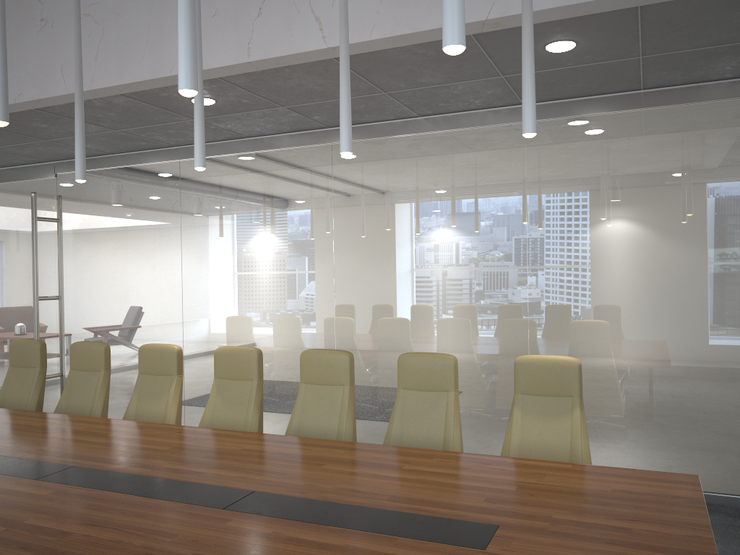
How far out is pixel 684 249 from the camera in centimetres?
541

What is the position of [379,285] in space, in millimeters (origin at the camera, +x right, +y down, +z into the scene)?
(92, 77, 6522)

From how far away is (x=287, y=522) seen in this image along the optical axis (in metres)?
2.77

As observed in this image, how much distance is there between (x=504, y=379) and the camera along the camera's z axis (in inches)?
237

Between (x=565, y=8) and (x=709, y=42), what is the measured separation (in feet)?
4.37

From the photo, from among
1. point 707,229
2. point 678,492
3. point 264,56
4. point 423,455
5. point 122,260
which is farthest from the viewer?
point 122,260

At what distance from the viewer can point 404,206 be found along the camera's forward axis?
640 centimetres

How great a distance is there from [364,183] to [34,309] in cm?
477

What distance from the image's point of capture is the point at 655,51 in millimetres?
4532

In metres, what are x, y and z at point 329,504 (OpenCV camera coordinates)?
(-0.19, 1.06, 2.97)

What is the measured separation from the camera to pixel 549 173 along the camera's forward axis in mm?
5842

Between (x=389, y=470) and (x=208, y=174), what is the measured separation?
488 centimetres

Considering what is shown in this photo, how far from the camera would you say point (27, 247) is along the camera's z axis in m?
8.54

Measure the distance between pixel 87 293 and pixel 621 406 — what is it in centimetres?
637

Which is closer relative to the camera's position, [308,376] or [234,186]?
[308,376]

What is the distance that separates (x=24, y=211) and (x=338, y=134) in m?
4.72

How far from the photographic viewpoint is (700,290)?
211 inches

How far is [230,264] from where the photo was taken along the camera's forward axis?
725 cm

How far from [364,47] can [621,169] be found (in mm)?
2646

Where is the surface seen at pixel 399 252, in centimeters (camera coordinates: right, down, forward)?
(30, -25, 643)

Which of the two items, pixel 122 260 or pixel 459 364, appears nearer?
pixel 459 364

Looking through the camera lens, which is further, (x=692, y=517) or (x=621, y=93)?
(x=621, y=93)

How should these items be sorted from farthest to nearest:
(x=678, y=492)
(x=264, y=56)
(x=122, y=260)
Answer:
(x=122, y=260) → (x=264, y=56) → (x=678, y=492)
